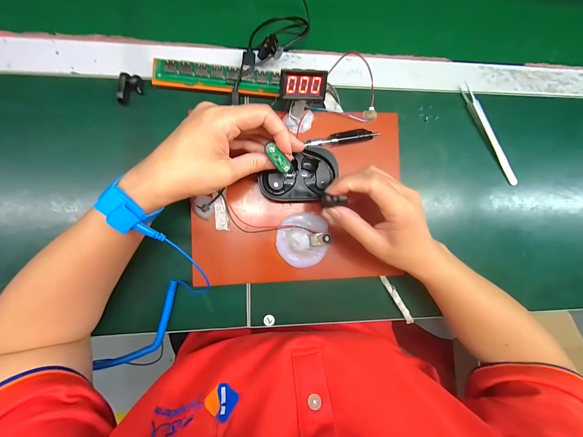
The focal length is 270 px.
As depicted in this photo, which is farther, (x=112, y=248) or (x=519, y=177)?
(x=519, y=177)

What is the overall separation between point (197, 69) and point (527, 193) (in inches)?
17.59

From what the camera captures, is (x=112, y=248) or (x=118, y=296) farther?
(x=118, y=296)

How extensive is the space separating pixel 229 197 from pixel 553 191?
429mm

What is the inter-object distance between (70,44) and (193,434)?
0.416 metres

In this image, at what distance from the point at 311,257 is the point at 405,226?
0.115 m

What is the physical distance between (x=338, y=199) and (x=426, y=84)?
22.9 cm

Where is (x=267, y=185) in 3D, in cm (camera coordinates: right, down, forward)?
(-2.6, -3.6, 28.9)

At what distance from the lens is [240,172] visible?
0.239 m

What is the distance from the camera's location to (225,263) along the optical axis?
0.310 meters

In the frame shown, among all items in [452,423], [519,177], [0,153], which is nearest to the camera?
[452,423]

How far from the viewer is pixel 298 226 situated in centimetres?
30.5

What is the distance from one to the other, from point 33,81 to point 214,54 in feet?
0.666

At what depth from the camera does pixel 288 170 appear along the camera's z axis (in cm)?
25.5

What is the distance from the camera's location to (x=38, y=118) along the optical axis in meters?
0.304

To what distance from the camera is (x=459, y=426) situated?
0.213 metres

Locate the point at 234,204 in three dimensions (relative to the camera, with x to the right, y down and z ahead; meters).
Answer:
(-0.066, -0.016, 0.310)

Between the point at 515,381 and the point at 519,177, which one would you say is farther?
the point at 519,177

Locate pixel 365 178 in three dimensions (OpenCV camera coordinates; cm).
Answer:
(6.3, -3.4, 22.8)

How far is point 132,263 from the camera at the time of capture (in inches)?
11.13

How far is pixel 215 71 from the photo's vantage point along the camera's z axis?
30.4 centimetres

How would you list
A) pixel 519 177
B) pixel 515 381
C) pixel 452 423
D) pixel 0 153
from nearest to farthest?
pixel 452 423 → pixel 515 381 → pixel 0 153 → pixel 519 177

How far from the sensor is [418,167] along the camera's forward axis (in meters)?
0.355
